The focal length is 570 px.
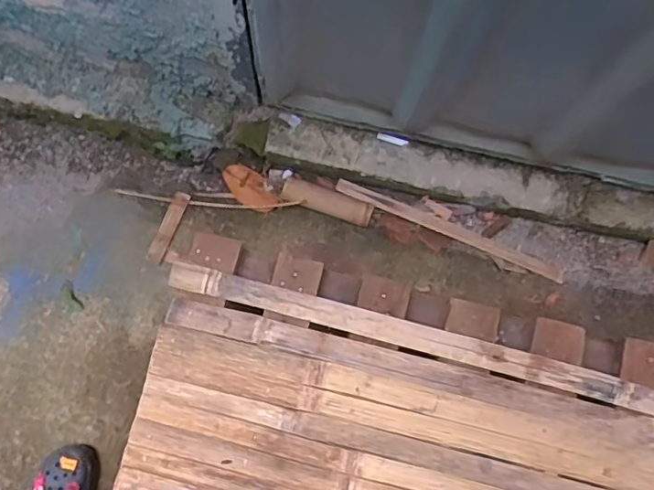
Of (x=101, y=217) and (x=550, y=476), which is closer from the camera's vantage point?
(x=550, y=476)

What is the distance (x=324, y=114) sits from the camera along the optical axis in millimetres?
1080

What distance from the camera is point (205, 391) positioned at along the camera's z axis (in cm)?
64.5

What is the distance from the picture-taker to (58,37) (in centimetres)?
100.8

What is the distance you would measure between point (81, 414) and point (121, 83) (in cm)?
64.0

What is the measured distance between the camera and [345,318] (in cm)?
66.3

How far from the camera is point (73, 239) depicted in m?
1.12

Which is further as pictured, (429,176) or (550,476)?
(429,176)

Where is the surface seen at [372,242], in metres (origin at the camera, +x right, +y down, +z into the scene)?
(0.091, -0.005, 1.144)

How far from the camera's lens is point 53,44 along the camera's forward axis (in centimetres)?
103.3

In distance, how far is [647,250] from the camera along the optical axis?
1.14 meters

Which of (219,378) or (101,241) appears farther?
(101,241)

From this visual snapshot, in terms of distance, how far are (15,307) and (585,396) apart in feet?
3.33

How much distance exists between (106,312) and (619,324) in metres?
1.00

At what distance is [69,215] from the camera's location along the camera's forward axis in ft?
3.70

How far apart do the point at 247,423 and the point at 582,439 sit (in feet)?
1.25

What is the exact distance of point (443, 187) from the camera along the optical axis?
44.01 inches

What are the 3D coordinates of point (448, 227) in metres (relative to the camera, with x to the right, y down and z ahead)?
(0.245, -0.036, 1.159)

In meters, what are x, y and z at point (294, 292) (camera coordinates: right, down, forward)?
(-0.039, 0.057, 0.665)

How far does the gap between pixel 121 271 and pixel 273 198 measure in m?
0.34

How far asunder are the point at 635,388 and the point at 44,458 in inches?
38.39
